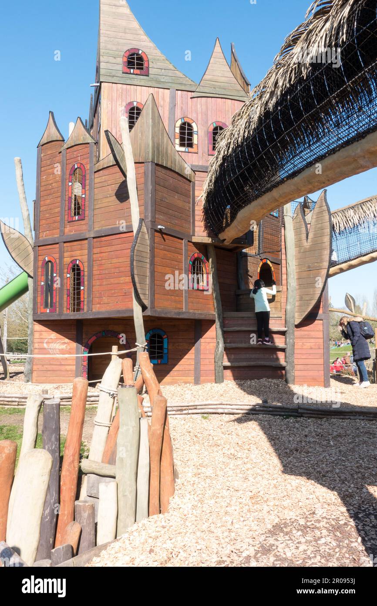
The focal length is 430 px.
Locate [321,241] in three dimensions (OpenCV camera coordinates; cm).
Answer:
(385, -178, 1251)

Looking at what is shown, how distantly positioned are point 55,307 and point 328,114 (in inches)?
371

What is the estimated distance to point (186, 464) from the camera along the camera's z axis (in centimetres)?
585

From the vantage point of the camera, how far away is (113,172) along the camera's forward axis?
12227 mm

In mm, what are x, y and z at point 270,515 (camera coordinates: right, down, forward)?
(794, 2061, 4219)

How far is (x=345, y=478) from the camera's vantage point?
5141 mm

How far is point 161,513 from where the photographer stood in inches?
170

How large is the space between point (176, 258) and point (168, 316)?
1.68 meters

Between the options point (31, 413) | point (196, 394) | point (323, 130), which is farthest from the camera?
point (196, 394)

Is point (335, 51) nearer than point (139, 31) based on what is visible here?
Yes

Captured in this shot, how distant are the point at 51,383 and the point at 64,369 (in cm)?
56

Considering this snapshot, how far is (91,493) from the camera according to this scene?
171 inches

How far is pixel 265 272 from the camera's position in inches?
679

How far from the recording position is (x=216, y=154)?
1086cm

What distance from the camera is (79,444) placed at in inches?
162

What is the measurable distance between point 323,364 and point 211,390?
11.4 feet

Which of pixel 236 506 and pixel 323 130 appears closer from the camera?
pixel 236 506

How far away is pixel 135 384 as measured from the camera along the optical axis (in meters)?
6.09

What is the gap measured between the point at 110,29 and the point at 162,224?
7.77 metres

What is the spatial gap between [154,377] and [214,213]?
7551mm

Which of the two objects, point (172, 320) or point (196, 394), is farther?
point (172, 320)

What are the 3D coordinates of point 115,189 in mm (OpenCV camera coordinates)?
(-2033, -3149, 12086)

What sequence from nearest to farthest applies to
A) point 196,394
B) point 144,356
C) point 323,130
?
point 144,356 < point 323,130 < point 196,394
